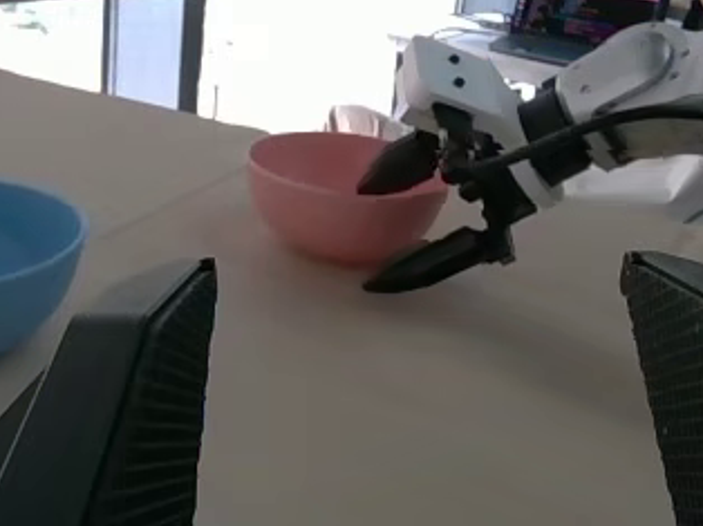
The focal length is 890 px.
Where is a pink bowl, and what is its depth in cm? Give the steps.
Pixel: (312, 209)
Endpoints: (252, 183), (438, 214)
Apparent size = √((438 − 252)² + (214 − 183)²) = 189 px
Physical size ≈ 11.3 cm
Depth = focal length × physical size ÷ apparent size = 890 × 11.3 ÷ 189 = 53.2 cm
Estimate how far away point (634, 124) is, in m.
0.420
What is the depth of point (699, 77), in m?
0.403
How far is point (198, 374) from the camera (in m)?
0.091
